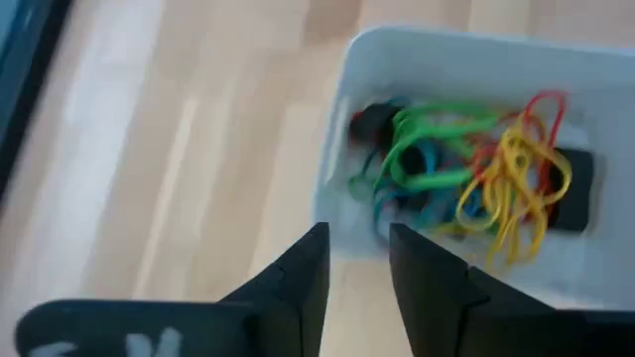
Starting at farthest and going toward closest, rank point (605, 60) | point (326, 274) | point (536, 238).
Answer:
1. point (536, 238)
2. point (605, 60)
3. point (326, 274)

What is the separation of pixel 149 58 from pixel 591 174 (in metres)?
0.368

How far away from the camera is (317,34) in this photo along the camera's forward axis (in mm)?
281

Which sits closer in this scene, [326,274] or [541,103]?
[326,274]

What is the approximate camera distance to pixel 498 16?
266 millimetres

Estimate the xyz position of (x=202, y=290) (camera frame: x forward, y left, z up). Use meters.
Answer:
(0.251, 0.092, -0.085)

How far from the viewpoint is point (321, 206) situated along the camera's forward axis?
0.603ft

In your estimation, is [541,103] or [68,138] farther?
[68,138]

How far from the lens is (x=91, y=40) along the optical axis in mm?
306

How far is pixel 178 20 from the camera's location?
300mm

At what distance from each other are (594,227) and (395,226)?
202mm

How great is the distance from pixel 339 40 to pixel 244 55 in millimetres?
85

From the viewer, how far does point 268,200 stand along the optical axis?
0.258 m

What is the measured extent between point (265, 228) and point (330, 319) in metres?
0.085

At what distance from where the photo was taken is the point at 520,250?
22.6 centimetres

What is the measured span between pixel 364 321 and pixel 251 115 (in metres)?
0.187

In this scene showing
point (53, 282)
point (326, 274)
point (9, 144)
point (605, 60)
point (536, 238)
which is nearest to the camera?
point (326, 274)

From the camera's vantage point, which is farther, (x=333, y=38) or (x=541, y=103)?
(x=333, y=38)

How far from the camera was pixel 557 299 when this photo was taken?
0.714 ft

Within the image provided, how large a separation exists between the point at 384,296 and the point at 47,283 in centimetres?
27.8

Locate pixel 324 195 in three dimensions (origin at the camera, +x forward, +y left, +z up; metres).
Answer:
(0.188, -0.003, -0.008)

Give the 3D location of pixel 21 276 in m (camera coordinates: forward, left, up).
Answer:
(0.270, 0.254, -0.080)

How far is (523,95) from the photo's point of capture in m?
0.221
